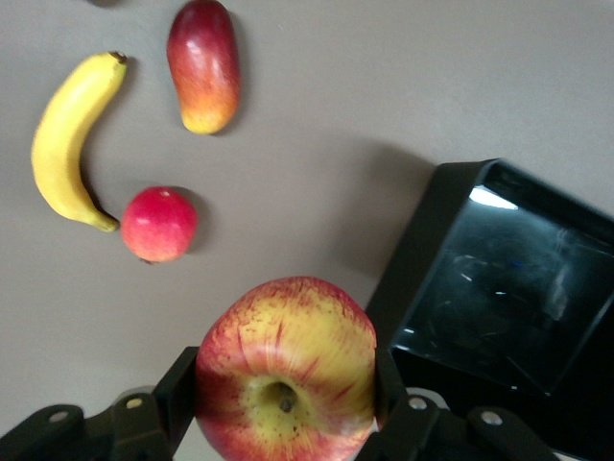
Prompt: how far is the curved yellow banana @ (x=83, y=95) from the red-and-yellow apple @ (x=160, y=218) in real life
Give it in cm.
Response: 13.8cm

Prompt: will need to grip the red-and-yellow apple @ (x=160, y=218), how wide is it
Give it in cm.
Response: 7.2cm

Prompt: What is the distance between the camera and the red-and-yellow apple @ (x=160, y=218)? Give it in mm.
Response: 374mm

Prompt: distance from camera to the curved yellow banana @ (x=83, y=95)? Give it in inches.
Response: 14.1in

